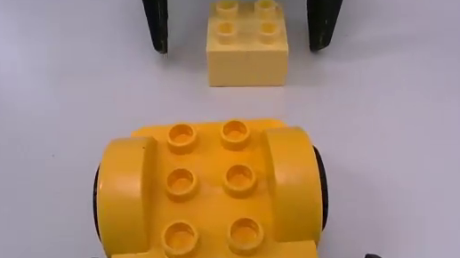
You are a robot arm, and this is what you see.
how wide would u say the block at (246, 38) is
around 1.2 inches

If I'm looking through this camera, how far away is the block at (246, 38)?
around 5.4 inches

